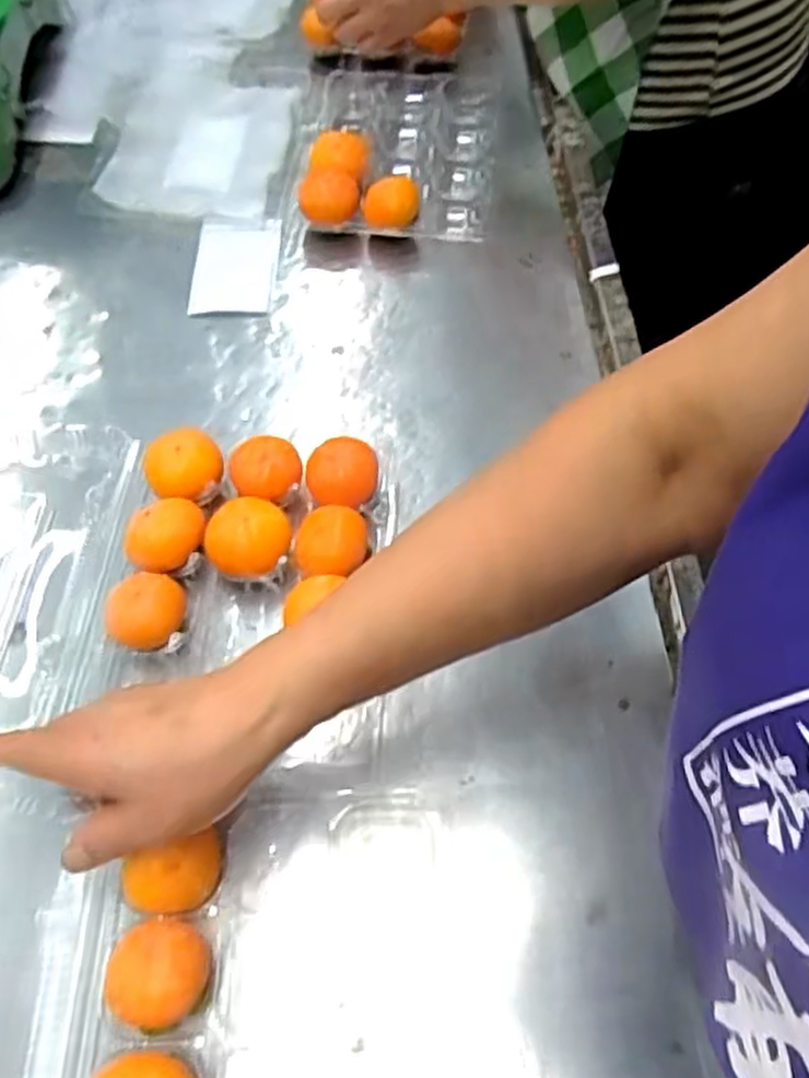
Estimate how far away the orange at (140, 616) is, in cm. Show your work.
Edges: (104, 612), (186, 612)
True size: about 4.9 cm
Apparent size = 186 - 104 = 82 px
Focal length: about 810 px
Depth = focal length * true size / apparent size = 810 * 4.9 / 82 = 48.4 cm
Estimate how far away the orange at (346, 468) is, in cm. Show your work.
Edges: (305, 472), (379, 472)
True size: about 4.9 cm
Apparent size = 379 - 305 = 74 px
Depth = focal length * true size / apparent size = 810 * 4.9 / 74 = 53.6 cm
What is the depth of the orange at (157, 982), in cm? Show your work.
Edges: (157, 918), (157, 1032)
True size: about 5.4 cm
Apparent size = 1032 - 918 = 114 px
Depth = focal length * true size / apparent size = 810 * 5.4 / 114 = 38.4 cm
